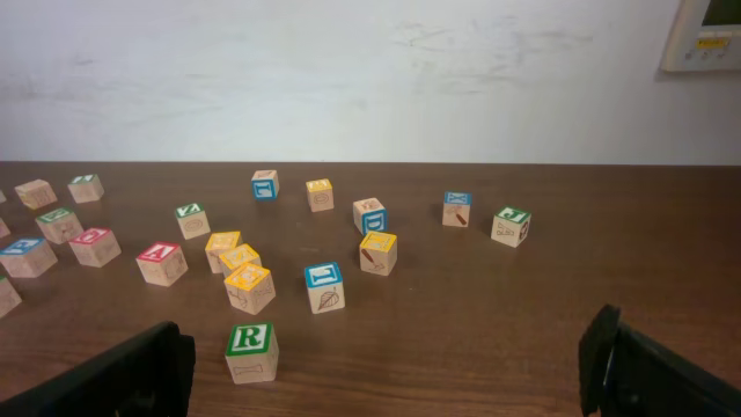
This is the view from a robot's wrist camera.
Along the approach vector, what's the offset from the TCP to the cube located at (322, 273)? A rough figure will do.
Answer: The cube located at (322, 273) is 21 centimeters ahead.
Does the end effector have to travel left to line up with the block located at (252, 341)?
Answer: Yes
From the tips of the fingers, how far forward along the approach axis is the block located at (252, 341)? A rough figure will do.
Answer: The block located at (252, 341): 14 centimeters.
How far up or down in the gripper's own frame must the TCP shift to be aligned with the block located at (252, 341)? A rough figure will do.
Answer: Shift 13 centimeters down.
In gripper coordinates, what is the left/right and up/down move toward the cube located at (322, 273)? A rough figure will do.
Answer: Move 4 centimeters to the left and 12 centimeters down.
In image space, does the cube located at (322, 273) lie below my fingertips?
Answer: No.
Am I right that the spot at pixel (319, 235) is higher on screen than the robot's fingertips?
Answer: Yes.
